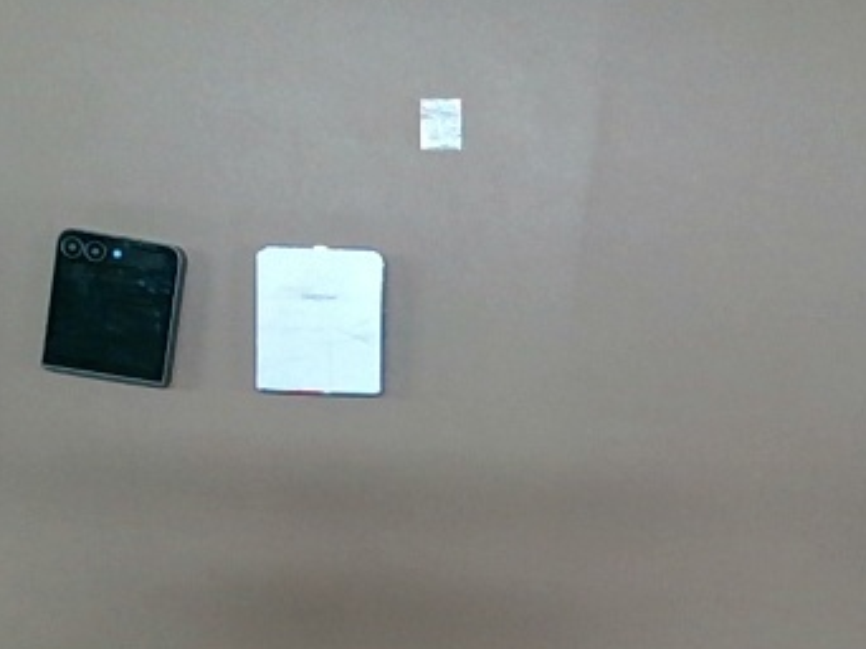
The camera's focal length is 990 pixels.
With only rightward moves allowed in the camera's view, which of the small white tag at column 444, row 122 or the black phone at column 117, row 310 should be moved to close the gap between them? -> The black phone.
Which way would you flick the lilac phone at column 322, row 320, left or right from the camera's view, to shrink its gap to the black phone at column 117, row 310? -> Left.
